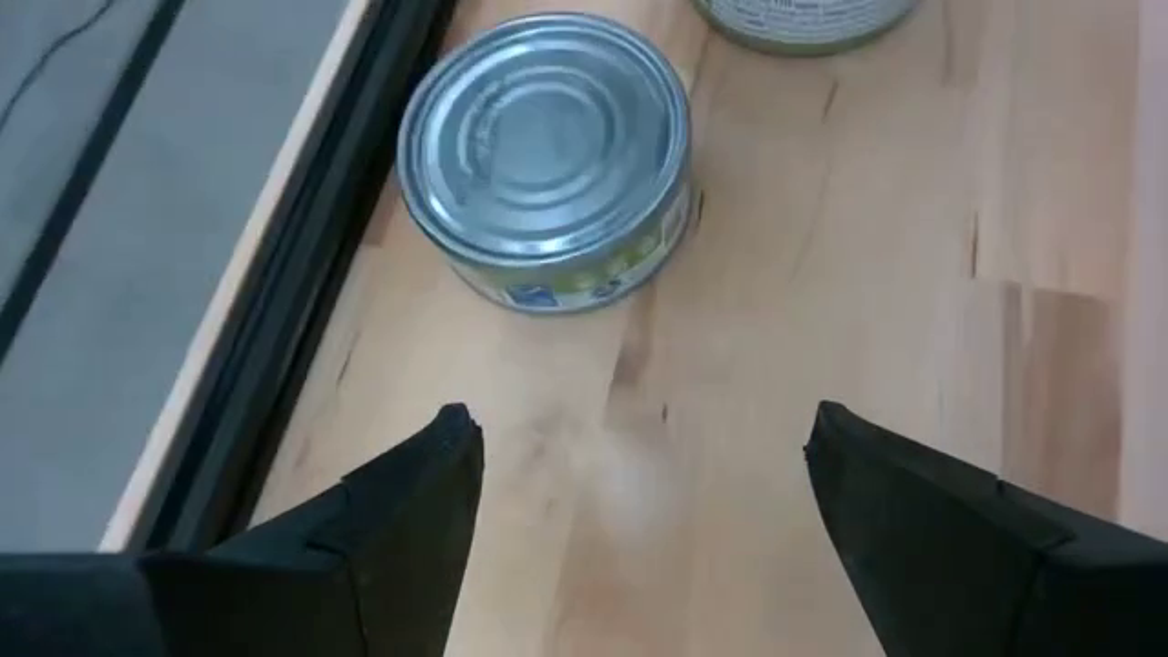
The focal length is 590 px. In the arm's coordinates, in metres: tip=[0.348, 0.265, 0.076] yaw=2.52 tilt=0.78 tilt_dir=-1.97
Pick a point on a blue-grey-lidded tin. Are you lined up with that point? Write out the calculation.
Blue-grey-lidded tin: at (544, 134)
Where the gripper would land if lowered straight down: (675, 487)
Error right in the image ≈ -0.026 m
Error up in the image ≈ 0.092 m
Image right, in the arm's axes = (cos(yaw), sin(yaw)) = (cos(2.52), sin(2.52)) = (-0.813, 0.582)
Image up, in the arm's axes = (-sin(yaw), cos(yaw)) = (-0.582, -0.813)
Move = error right * image right + error up * image up = -0.026 * (-0.813, 0.582) + 0.092 * (-0.582, -0.813) = (-0.032, -0.090) m
Goal = tip + move = (0.348, 0.265) + (-0.032, -0.090) = (0.316, 0.175) m
Length of the move = sqrt((-0.032)^2 + (-0.090)^2) = 0.096 m
Lined up (within 0.02 m)? 0.096 >= 0.02, so no
